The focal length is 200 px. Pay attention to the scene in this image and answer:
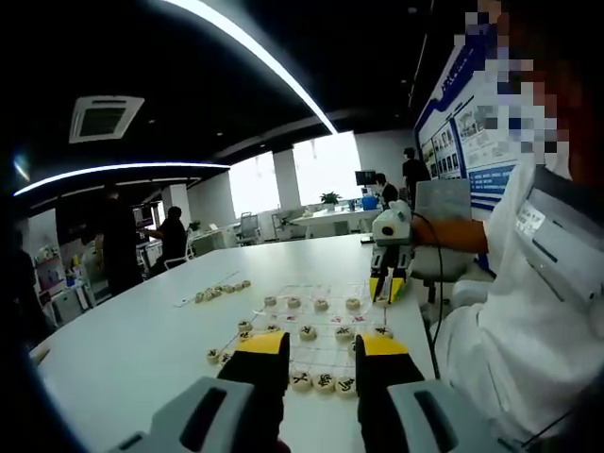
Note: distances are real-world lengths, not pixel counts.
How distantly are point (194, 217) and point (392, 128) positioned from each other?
22.017 ft

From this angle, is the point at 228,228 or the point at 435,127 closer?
the point at 435,127

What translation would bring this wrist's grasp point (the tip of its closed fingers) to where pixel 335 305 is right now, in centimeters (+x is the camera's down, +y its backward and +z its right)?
(6.6, -25.3, 3.8)

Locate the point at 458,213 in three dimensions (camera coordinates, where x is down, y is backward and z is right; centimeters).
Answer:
(-21.7, -111.7, 96.6)

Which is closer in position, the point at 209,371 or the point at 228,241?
the point at 209,371

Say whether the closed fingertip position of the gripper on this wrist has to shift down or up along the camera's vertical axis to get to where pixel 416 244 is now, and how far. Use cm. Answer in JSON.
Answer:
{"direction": "up", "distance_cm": 5.2}

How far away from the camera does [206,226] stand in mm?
5986

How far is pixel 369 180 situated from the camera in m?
4.359

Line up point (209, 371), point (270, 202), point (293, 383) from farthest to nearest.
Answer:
point (270, 202) > point (209, 371) > point (293, 383)

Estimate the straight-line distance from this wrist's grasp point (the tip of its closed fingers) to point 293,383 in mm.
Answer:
127

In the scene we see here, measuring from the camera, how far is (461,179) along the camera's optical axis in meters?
1.059

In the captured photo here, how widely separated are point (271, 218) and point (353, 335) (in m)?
5.052

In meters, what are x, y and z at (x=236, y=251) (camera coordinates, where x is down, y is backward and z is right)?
(0.036, -1.102, -0.469)

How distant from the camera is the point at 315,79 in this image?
7.672 ft

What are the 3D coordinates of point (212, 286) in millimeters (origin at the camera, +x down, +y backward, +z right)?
(134, -586, -342)

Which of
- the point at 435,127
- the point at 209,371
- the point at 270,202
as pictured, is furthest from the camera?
the point at 270,202

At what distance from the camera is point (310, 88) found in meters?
2.574

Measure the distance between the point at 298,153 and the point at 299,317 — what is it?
518.1 cm

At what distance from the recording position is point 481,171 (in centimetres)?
152.6

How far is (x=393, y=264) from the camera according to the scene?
1.326 ft

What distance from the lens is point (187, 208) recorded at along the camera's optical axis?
5.586m

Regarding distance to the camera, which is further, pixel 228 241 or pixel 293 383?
pixel 228 241

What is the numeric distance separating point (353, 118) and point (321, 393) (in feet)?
16.598

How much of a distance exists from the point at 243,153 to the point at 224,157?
65.1cm

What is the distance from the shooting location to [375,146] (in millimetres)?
4342

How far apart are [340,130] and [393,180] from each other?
1.826m

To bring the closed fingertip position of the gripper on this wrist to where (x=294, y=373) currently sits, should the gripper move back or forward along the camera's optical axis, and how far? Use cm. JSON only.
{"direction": "forward", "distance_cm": 8.1}
